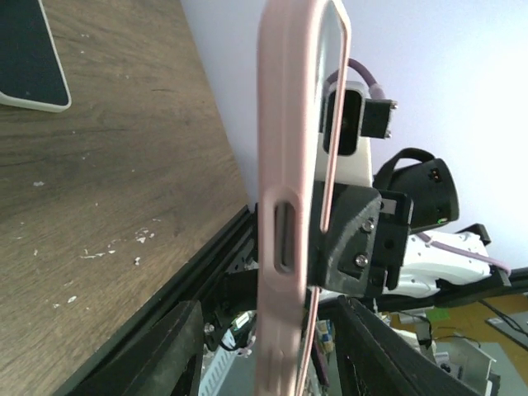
- How far must the fingertips go to be at the phone at [34, 82] (millimeters)? Roughly is fine.
- I estimate 316 mm.
- Alignment to the pale pink case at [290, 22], two components please: lateral and vertical. In millimeters, please. Roughly is fine.
- 4 mm right and 76 mm up should do it.
- At what distance from the camera does the pale pink case appear (millimeters)? Roughly is fine.
- The camera is 60 mm from the pale pink case.
